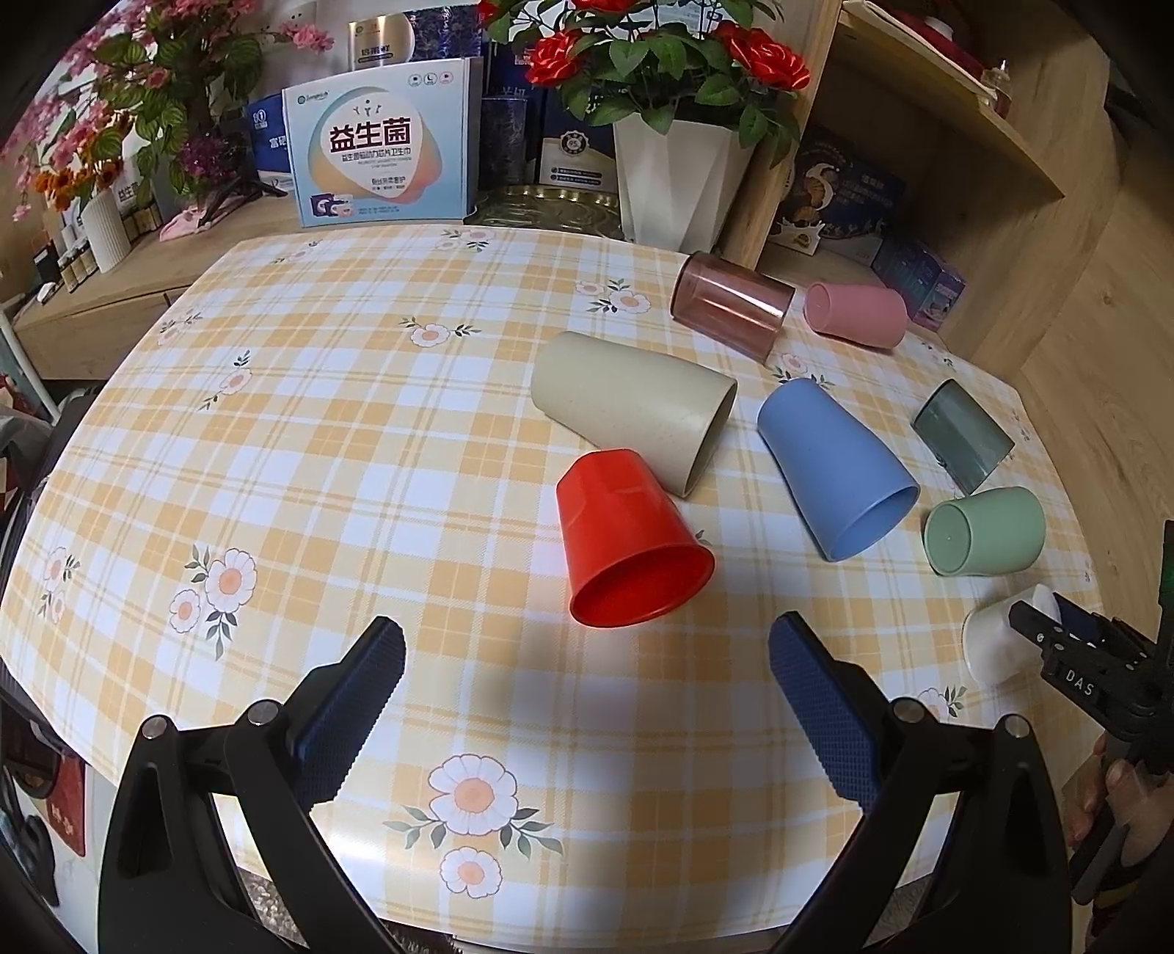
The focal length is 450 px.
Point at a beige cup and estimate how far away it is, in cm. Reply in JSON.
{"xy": [658, 405], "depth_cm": 22.0}
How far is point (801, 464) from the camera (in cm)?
24.6
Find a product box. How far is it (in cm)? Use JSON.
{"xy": [385, 140], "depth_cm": 41.1}
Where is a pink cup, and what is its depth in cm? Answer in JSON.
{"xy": [870, 316], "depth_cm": 37.6}
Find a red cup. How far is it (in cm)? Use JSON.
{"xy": [658, 568], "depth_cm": 21.6}
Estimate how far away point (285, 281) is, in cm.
36.1
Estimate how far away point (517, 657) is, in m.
0.20
